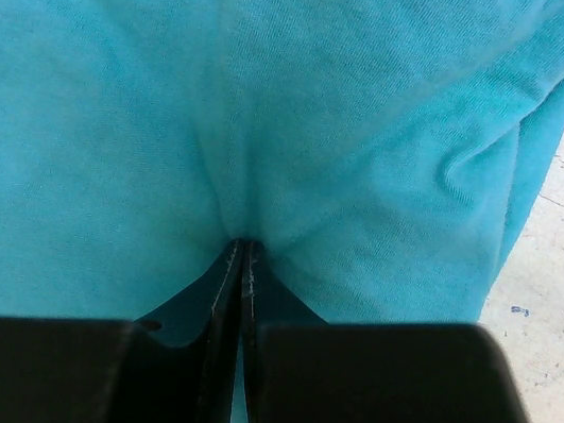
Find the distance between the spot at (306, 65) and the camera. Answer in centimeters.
11 cm.
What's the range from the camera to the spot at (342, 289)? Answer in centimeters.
13 cm.
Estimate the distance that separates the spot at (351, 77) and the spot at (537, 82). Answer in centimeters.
6 cm.
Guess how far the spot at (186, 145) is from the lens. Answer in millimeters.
130 mm.
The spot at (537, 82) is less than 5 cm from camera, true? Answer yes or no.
No.
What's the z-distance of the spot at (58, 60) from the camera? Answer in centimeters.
12 cm.
